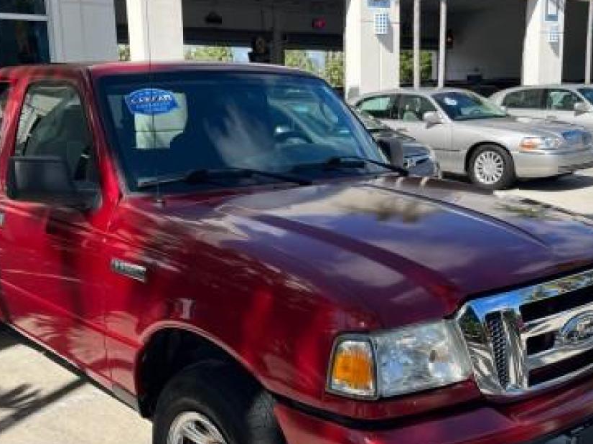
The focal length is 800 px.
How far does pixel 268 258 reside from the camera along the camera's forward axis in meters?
2.63

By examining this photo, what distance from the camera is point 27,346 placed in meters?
5.48

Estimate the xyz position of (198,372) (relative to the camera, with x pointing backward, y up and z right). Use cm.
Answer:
(-280, -53, -34)

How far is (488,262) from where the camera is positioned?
2615mm

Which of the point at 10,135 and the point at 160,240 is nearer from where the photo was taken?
the point at 160,240

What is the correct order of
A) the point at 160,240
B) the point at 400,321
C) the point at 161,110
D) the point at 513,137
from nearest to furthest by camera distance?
1. the point at 400,321
2. the point at 160,240
3. the point at 161,110
4. the point at 513,137

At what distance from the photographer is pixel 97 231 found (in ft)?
10.9

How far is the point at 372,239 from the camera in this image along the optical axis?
9.18ft

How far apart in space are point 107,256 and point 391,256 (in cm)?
123

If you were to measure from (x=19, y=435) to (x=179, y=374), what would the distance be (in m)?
1.65

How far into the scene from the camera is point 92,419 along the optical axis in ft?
14.1

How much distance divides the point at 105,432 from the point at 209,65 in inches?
76.8

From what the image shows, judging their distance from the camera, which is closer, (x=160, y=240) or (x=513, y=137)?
(x=160, y=240)

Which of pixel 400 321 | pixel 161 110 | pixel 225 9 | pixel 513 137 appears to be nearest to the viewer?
pixel 400 321

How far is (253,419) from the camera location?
2.57 metres

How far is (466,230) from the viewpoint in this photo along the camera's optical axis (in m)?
2.93

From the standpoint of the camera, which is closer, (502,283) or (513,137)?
(502,283)

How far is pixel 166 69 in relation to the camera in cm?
385

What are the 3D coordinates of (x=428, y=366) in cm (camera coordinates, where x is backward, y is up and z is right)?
(-240, -44, 40)

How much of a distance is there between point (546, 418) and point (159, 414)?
4.65 feet

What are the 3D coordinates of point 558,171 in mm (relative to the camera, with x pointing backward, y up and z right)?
(-11800, 741, 3840)

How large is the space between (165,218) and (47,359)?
2585 millimetres

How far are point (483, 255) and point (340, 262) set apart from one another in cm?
49
